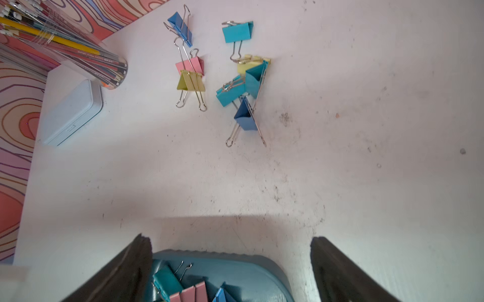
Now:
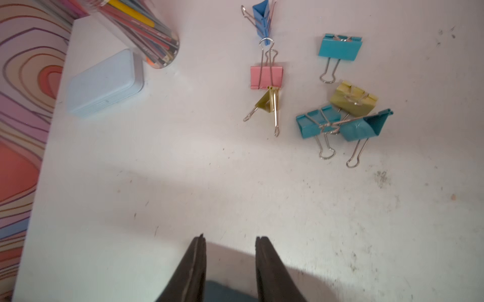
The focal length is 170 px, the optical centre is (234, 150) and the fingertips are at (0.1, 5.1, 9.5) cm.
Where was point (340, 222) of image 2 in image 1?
[261, 163]
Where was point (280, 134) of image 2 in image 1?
[208, 109]
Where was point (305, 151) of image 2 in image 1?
[227, 116]
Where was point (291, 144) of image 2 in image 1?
[216, 114]
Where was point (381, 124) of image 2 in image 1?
[260, 72]
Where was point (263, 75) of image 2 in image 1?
[186, 67]
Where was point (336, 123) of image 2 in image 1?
[240, 85]
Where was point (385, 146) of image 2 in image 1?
[284, 93]
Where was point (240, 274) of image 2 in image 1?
[191, 236]
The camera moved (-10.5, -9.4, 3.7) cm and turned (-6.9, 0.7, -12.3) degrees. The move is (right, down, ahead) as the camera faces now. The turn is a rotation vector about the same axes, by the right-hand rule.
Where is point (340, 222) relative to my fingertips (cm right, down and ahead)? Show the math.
In image 1: (261, 163)
Lens distortion: small
Without the rotation = (261, 163) rotated by (6.9, -0.7, 12.3) degrees = (258, 148)
Disparity in x = 258 − 340 = -82 px
Pixels from centre = 258 − 234 = 24 px
Depth = (focal length × move right − pixels from centre × move ahead) / disparity = (170 × (-10.5) − 24 × 3.7) / (-82) = (-1785 − 88.8) / (-82) = -1873.8 / (-82) = 22.9 cm
Right of the camera ≈ 14.5 cm
Down from the camera ≈ 9.0 cm
Offset = (right, down, depth) − fingertips = (14.5, 9.0, 22.9) − (0.1, 5.1, 9.5) = (14.4, 3.9, 13.4) cm
If I closed now, would that point be between the fingertips? no
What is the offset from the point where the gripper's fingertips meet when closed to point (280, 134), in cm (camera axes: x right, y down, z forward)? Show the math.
In image 1: (208, 109)
Lens distortion: small
Without the rotation = (208, 109) rotated by (6.9, -0.7, 12.3) degrees = (217, 82)
Disparity in x = 217 − 280 = -63 px
Pixels from centre = 217 − 234 = -17 px
Depth = (focal length × move right − pixels from centre × move ahead) / disparity = (170 × (-10.5) − (-17) × 3.7) / (-63) = (-1785 − (-62.9)) / (-63) = -1722.1 / (-63) = 27.3 cm
Right of the camera = (x − centre x) × depth / focal length = (280 − 234) × 27.3 / 170 = 7.4 cm
Down from the camera = (y − centre y) × depth / focal length = (134 − 150) × 27.3 / 170 = -2.6 cm
Offset = (right, down, depth) − fingertips = (7.4, -2.6, 27.3) − (0.1, 5.1, 9.5) = (7.3, -7.7, 17.8) cm
If I closed now, would that point be between the fingertips? no
